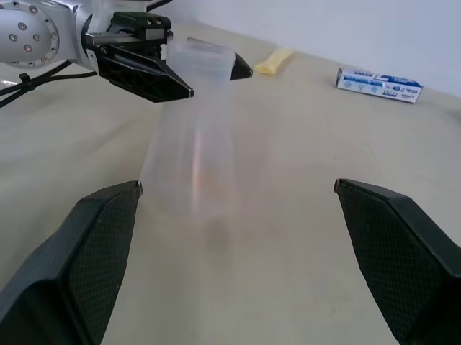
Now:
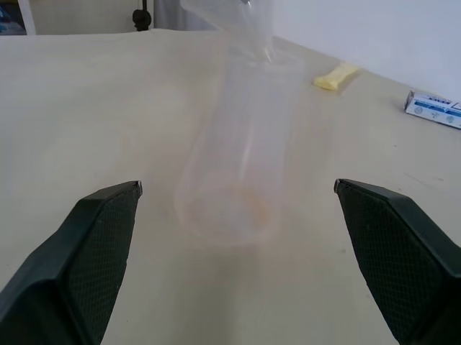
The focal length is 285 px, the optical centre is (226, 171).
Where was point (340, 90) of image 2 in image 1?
[278, 73]
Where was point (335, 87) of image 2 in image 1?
[273, 71]
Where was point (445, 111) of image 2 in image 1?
[369, 82]
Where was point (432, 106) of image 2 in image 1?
[358, 80]
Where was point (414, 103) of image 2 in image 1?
[343, 78]
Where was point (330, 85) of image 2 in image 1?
[268, 70]
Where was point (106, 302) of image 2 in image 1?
on the gripper
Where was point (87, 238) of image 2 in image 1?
on the gripper
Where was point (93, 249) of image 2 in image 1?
on the gripper
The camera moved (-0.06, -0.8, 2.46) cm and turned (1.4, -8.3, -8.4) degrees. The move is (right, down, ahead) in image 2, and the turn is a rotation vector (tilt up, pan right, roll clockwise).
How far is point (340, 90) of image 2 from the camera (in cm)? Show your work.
In image 1: (278, 73)
Lens distortion: small
Without the rotation = (278, 73) rotated by (-1.4, 8.3, 8.4) degrees = (335, 89)
Parallax in x = 335 - 340 = -5 px, too small to triangulate
Depth ≈ 58.5 cm
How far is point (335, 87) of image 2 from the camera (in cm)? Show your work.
In image 1: (273, 71)
Lens distortion: small
Without the rotation = (273, 71) rotated by (-1.4, 8.3, 8.4) degrees = (330, 86)
Parallax in x = 330 - 335 = -5 px, too small to triangulate
Depth ≈ 57.0 cm
